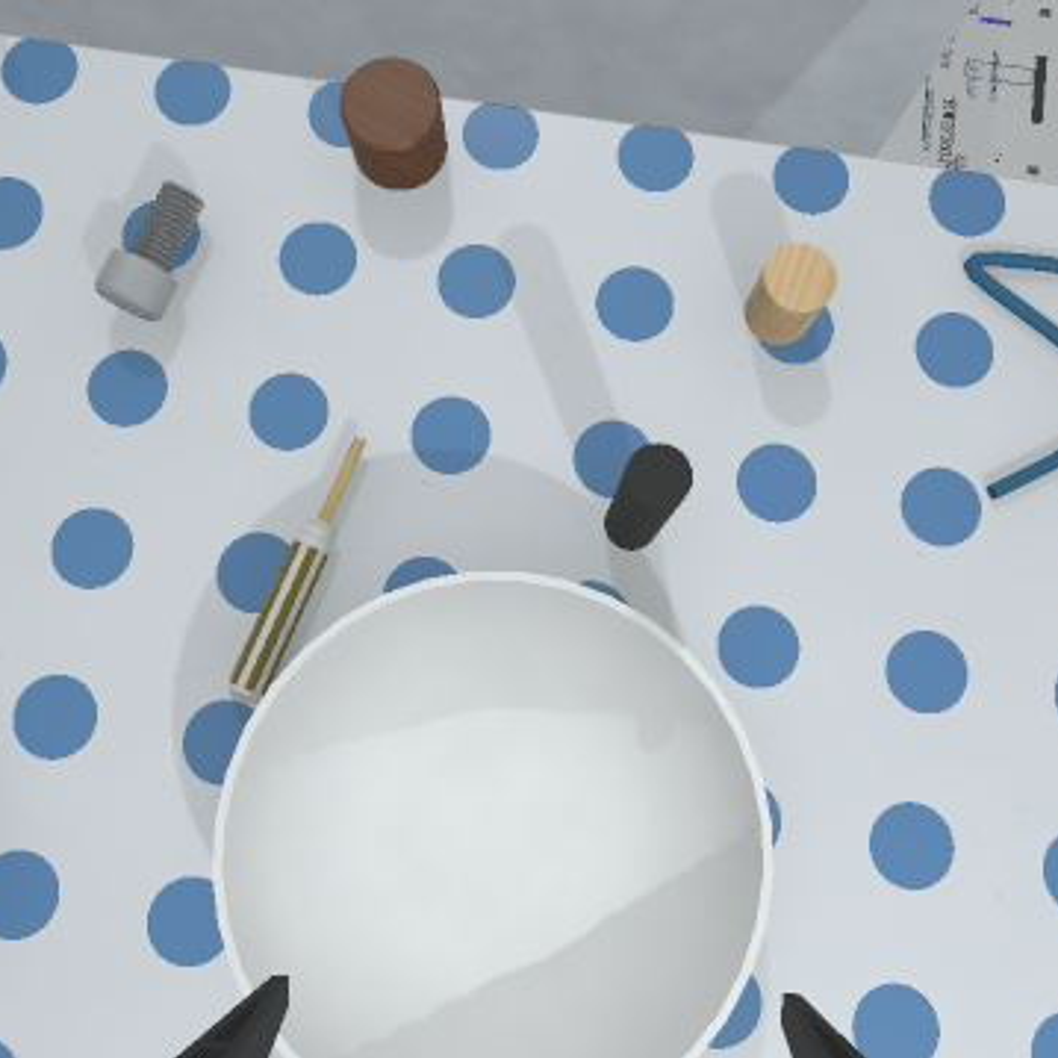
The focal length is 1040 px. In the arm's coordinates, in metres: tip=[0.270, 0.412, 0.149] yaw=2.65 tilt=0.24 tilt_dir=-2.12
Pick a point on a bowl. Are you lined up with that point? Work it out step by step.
Bowl: at (493, 832)
Spot straight below the gripper: (531, 833)
Offset right in the picture ≈ -0.013 m
Offset up in the picture ≈ 0.000 m
Picture right, in the arm's axes = (cos(yaw), sin(yaw)) = (cos(2.65), sin(2.65)) = (-0.882, 0.472)
Picture up, in the arm's axes = (-sin(yaw), cos(yaw)) = (-0.472, -0.882)
Move = offset right × picture right + offset up × picture up = -0.013 × (-0.882, 0.472) + 0.000 × (-0.472, -0.882) = (0.011, -0.006) m
Target = tip + move = (0.270, 0.412) + (0.011, -0.006) = (0.281, 0.406) m
Distance to move = √(0.011² + (-0.006)²) = 0.013 m
Lined up (within 0.02 m)? 0.013 < 0.02, so yes
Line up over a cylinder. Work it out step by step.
Cylinder: at (646, 496)
Spot straight below the gripper: (531, 833)
Offset right in the picture ≈ 0.028 m
Offset up in the picture ≈ 0.101 m
Picture right, in the arm's axes = (cos(yaw), sin(yaw)) = (cos(2.65), sin(2.65)) = (-0.882, 0.472)
Picture up, in the arm's axes = (-sin(yaw), cos(yaw)) = (-0.472, -0.882)
Move = offset right × picture right + offset up × picture up = 0.028 × (-0.882, 0.472) + 0.101 × (-0.472, -0.882) = (-0.072, -0.076) m
Target = tip + move = (0.270, 0.412) + (-0.072, -0.076) = (0.198, 0.336) m
Distance to move = √((-0.072)² + (-0.076)²) = 0.105 m
Lined up to begin with (within 0.02 m)? 0.105 ≥ 0.02, so no
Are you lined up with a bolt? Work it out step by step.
Bolt: at (151, 254)
Spot straight below the gripper: (531, 833)
Offset right in the picture ≈ -0.141 m
Offset up in the picture ≈ 0.196 m
Picture right, in the arm's axes = (cos(yaw), sin(yaw)) = (cos(2.65), sin(2.65)) = (-0.882, 0.472)
Picture up, in the arm's axes = (-sin(yaw), cos(yaw)) = (-0.472, -0.882)
Move = offset right × picture right + offset up × picture up = -0.141 × (-0.882, 0.472) + 0.196 × (-0.472, -0.882) = (0.032, -0.239) m
Target = tip + move = (0.270, 0.412) + (0.032, -0.239) = (0.302, 0.173) m
Distance to move = √(0.032² + (-0.239)²) = 0.241 m
Lined up (within 0.02 m)? 0.241 ≥ 0.02, so no
